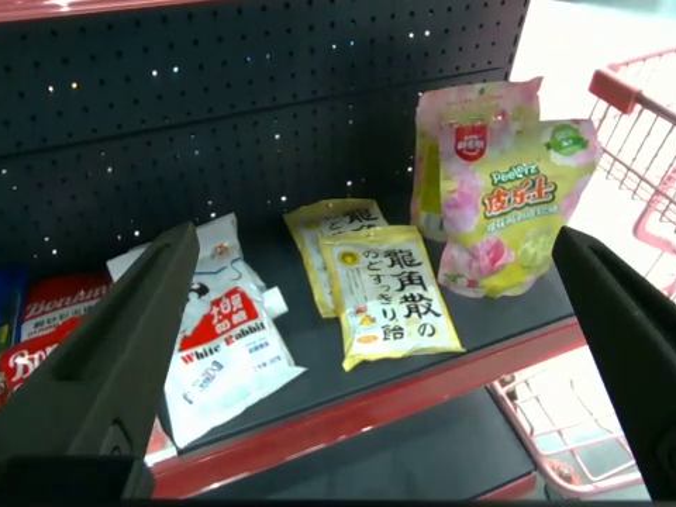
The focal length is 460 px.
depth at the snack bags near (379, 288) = 535 mm.
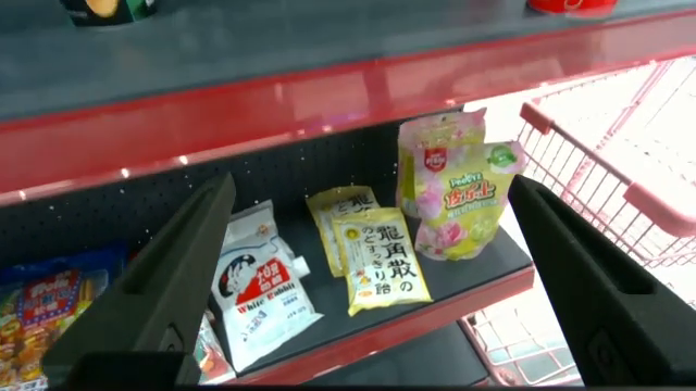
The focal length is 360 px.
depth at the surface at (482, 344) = 890 mm.
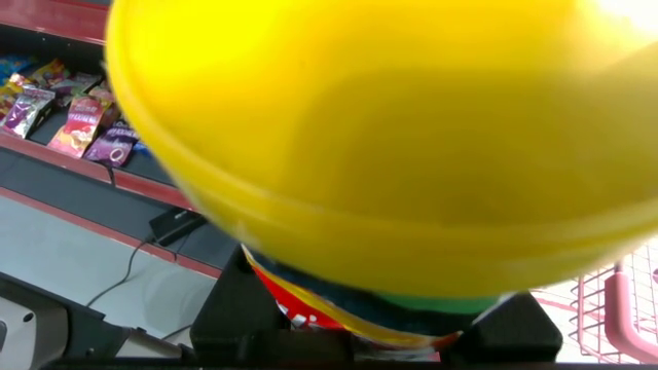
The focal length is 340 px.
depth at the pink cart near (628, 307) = 353 mm.
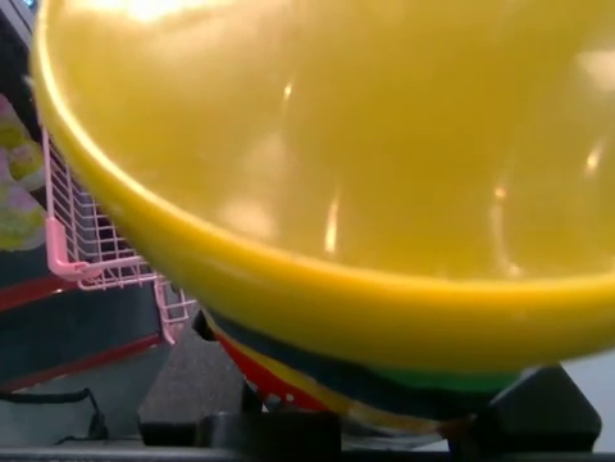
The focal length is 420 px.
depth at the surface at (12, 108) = 628 mm.
